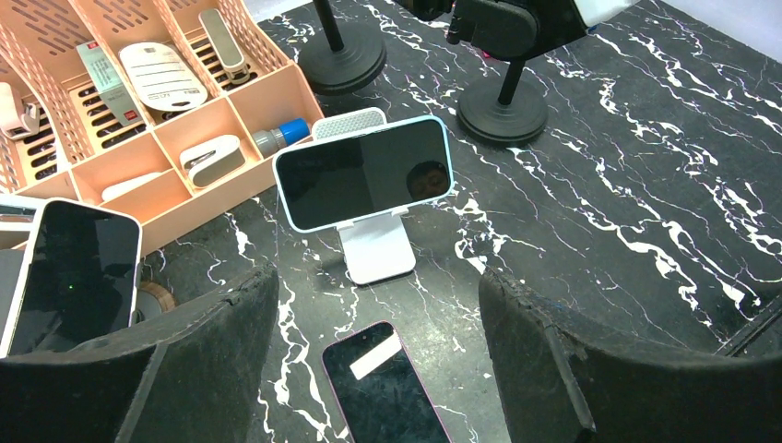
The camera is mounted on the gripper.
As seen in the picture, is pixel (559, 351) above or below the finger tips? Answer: In the picture, pixel (559, 351) is below the finger tips.
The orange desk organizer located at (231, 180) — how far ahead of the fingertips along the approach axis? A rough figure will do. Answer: Still 0.22 meters.
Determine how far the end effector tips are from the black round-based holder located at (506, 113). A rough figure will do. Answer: About 0.40 meters from the black round-based holder located at (506, 113).
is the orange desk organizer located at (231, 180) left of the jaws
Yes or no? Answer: Yes.
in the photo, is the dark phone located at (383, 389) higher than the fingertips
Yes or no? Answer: No.
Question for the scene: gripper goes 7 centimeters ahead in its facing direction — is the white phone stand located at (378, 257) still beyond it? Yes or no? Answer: Yes.
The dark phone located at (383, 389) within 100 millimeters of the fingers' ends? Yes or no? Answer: No.
